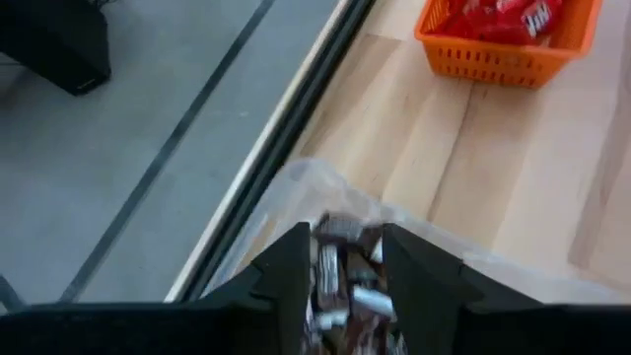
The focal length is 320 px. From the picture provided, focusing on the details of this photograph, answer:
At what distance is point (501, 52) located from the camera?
0.228 meters

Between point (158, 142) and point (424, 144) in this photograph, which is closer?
point (424, 144)

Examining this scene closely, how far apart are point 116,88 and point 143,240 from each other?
3.337 ft

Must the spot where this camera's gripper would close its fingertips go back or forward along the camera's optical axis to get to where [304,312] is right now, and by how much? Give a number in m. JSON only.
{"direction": "back", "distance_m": 0.026}

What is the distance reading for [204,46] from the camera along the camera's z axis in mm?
1771

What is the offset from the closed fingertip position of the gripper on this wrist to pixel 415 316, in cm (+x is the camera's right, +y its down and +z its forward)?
(1.3, 1.4, -3.2)

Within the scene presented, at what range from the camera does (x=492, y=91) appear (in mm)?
271

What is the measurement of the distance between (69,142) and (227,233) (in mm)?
2034

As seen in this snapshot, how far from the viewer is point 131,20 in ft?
6.910

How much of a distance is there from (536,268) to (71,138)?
7.376ft

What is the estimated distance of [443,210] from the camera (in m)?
0.247

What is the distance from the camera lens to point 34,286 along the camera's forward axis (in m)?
1.477

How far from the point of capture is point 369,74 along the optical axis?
1.033ft

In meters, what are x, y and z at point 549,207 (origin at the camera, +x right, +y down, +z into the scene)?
(0.166, 0.019, 0.227)

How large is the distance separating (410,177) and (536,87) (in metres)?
0.124

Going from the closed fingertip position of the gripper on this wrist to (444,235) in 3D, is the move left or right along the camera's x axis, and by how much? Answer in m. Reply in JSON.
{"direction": "right", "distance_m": 0.085}

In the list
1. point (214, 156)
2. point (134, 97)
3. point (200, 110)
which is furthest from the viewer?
point (134, 97)

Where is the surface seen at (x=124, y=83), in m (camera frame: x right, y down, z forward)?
(-1.134, -0.571, 1.856)

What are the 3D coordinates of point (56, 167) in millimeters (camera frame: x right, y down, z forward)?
(-1449, -75, 1750)

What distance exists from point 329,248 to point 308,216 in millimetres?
44

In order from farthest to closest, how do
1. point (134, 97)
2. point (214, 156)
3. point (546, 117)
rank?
point (134, 97) > point (214, 156) > point (546, 117)

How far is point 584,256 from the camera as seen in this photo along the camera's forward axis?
210 millimetres

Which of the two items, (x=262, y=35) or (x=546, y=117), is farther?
(x=262, y=35)

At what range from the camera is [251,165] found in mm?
295

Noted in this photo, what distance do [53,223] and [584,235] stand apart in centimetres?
206.8

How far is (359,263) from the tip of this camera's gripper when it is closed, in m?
0.131
